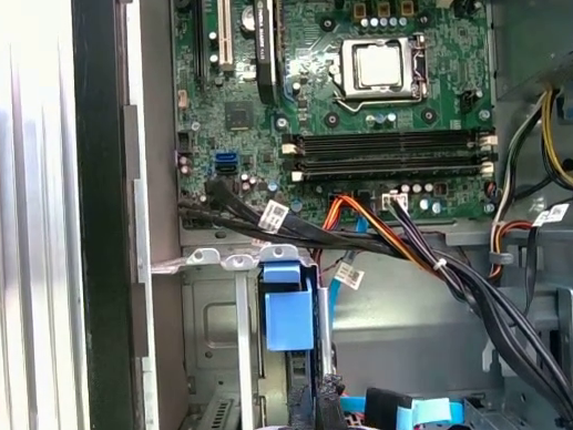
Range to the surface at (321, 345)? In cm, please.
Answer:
20.6 centimeters
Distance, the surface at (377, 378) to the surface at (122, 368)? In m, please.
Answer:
0.232 meters
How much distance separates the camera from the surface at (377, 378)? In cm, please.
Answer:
34.9 centimeters
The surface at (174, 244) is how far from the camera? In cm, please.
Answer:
32.6 centimeters
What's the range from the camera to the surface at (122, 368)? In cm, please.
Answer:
17.8 centimeters
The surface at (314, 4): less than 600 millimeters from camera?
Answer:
Yes
